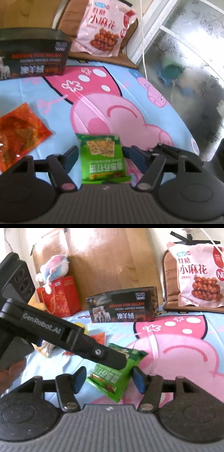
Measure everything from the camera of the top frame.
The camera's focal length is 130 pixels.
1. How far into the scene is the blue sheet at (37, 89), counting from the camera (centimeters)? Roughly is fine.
Close to 20 centimeters.
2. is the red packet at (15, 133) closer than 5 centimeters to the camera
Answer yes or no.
No.
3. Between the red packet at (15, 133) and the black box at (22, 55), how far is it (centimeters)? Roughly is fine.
About 14 centimeters.
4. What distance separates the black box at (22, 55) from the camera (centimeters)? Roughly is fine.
Estimated at 17 centimeters.
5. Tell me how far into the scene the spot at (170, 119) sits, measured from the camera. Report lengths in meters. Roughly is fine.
It's about 0.35 meters away.
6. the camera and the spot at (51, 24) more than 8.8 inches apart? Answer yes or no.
Yes.
